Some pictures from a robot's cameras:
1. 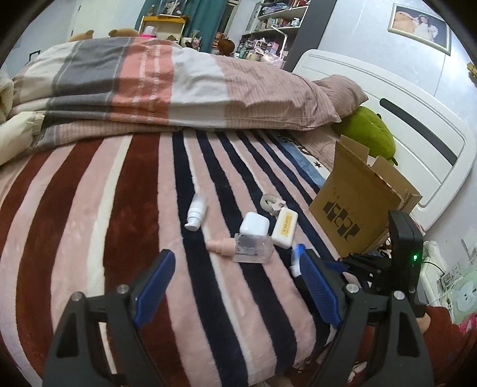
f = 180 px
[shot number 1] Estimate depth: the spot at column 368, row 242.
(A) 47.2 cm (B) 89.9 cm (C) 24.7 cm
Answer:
(C)
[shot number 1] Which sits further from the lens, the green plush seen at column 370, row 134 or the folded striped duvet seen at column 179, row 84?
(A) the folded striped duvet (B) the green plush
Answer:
(B)
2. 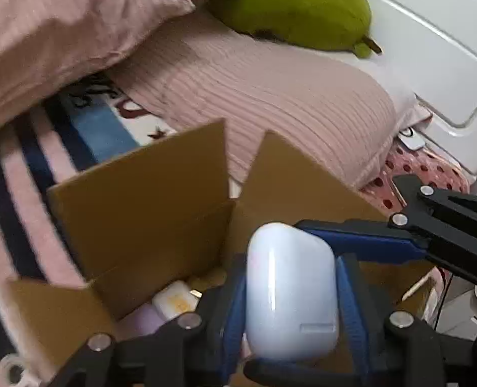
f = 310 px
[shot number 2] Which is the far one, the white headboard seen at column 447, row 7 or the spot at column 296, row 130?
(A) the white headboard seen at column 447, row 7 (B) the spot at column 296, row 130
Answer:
(A)
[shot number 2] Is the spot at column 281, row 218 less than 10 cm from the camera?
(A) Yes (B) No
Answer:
(B)
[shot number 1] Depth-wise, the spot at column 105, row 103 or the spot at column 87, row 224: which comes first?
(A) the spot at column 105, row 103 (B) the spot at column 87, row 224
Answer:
(B)
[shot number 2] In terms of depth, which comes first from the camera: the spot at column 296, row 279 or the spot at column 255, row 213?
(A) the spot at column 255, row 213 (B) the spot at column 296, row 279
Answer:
(B)
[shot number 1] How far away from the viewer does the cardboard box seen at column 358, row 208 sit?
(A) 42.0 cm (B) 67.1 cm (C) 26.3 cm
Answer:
(C)
